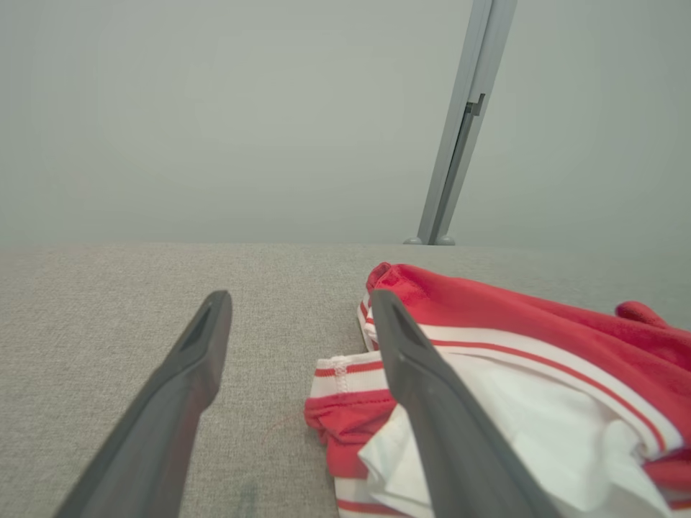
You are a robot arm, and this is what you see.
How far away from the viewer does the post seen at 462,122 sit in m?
0.646 m.
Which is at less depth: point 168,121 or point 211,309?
Point 211,309 is nearer the lens.
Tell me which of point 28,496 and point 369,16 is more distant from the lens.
Looks like point 369,16.
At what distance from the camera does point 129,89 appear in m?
0.516 m, roughly.
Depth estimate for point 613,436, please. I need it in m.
0.128 m, roughly.
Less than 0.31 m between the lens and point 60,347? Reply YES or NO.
YES
